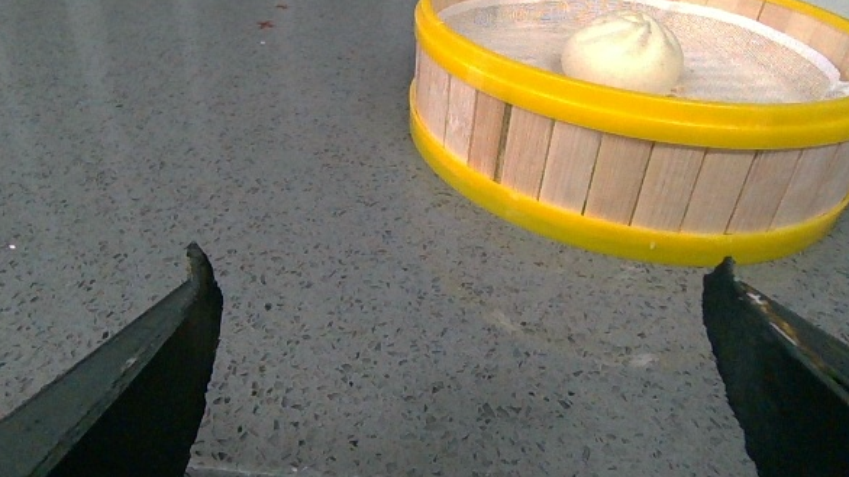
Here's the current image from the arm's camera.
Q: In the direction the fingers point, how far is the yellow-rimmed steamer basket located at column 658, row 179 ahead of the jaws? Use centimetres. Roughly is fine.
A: 10 centimetres
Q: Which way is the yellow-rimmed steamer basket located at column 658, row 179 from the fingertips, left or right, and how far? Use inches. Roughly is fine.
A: right 3 inches
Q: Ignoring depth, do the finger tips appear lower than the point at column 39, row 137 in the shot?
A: yes
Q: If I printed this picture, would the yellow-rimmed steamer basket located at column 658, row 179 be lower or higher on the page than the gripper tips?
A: higher
